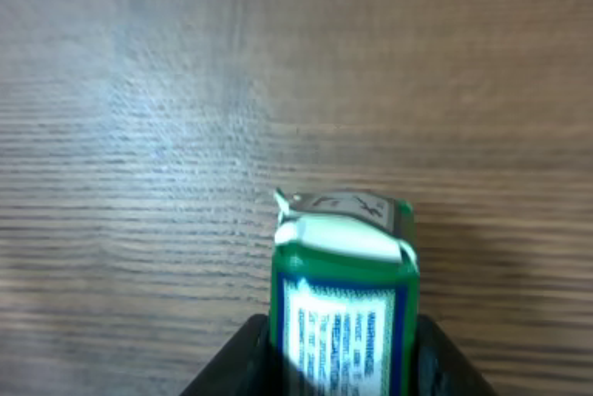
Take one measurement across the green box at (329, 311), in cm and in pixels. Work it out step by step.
True size ≈ 2.3 cm
Endpoints: (270, 311), (416, 313)
Apparent size = √((416 − 270)² + (313 − 311)²) = 146 px
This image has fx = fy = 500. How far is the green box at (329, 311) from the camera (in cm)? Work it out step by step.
Depth = focal length × true size / apparent size = 500 × 2.3 / 146 = 7.9 cm
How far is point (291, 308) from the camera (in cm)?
7.7
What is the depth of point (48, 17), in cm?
15.4
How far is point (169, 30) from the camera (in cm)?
14.6
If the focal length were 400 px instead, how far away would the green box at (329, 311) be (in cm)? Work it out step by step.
Depth = focal length × true size / apparent size = 400 × 2.3 / 146 = 6.3 cm
